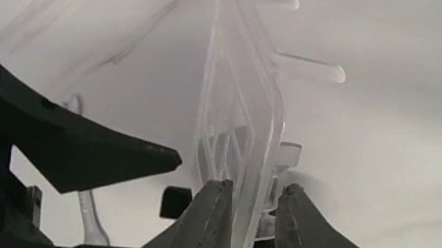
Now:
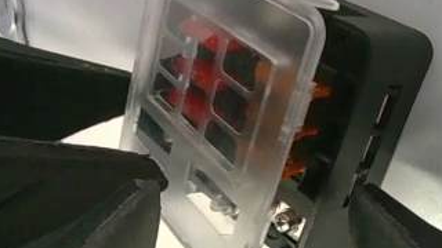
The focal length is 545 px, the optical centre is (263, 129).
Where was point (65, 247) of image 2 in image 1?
on the gripper
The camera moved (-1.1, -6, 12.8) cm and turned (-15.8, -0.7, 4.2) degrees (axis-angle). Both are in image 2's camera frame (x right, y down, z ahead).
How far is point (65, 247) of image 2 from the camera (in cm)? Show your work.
Match in image 1: it moves with the camera, so can't triangulate
Depth ≈ 9.4 cm
